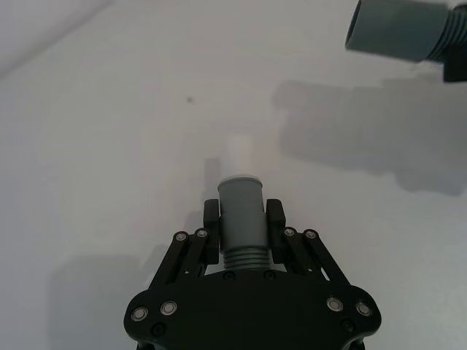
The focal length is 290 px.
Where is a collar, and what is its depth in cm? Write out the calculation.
Pixel: (241, 208)
Endpoints: (221, 225), (266, 221)
Size in pixels = √((266 - 221)² + (225 - 221)²) = 45 px
Real size ≈ 2.4 cm
Distance = focal length × real size / size in pixels = 290 × 2.4 / 45 = 15.5 cm
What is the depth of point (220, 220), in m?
0.156
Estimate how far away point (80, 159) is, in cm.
18.6
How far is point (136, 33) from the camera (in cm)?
24.0
